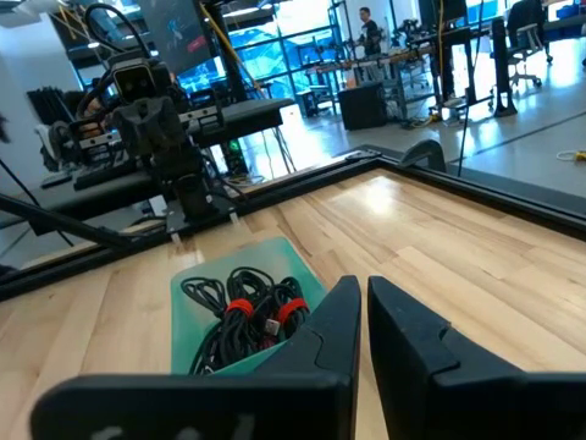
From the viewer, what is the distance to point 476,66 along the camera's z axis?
426.7 cm

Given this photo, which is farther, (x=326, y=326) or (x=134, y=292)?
(x=134, y=292)

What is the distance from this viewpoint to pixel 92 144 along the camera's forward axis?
52.6cm

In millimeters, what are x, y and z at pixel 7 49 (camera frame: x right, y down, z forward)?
(-3119, -1876, 4608)

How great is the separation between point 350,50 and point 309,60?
1.980ft

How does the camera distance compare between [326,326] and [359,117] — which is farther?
[359,117]

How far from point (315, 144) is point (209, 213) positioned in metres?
3.637

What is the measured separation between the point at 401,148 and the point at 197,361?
355.1 cm

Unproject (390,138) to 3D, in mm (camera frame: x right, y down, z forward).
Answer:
(984, -818, 3890)

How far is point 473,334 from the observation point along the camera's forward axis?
31.1cm

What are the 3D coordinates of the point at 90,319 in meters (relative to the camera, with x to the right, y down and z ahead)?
(-0.257, 0.128, 0.525)

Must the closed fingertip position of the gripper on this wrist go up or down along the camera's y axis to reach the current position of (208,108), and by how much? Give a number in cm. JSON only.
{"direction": "up", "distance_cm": 17.5}

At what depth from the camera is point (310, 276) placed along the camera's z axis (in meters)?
0.381

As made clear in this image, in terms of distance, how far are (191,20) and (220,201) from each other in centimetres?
56.1

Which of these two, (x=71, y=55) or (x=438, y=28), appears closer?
(x=438, y=28)

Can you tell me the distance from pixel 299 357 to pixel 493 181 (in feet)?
9.247

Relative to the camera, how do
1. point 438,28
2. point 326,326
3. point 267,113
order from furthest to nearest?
point 438,28
point 267,113
point 326,326

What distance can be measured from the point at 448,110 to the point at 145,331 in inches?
175.35

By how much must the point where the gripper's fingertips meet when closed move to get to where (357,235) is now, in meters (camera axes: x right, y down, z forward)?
(0.068, 0.002, 0.428)

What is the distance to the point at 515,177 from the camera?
8.154 ft

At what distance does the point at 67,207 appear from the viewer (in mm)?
969

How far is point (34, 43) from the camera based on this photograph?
15.428 feet

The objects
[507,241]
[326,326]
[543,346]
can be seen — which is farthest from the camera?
[507,241]

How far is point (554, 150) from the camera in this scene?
106.38 inches

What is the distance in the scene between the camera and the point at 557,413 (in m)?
0.033

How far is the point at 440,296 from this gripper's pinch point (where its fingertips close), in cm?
29.3

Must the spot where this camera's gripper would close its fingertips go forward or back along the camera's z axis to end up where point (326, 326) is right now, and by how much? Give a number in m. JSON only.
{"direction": "back", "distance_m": 0.035}
